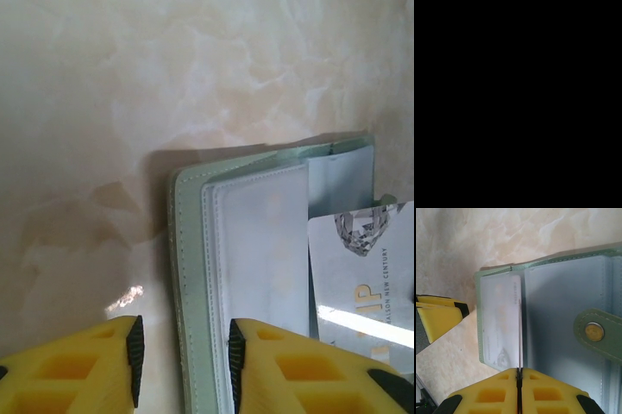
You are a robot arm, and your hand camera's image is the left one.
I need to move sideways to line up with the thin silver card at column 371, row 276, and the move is 8.4 cm to the right.
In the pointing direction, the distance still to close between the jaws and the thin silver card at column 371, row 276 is 5.6 cm.
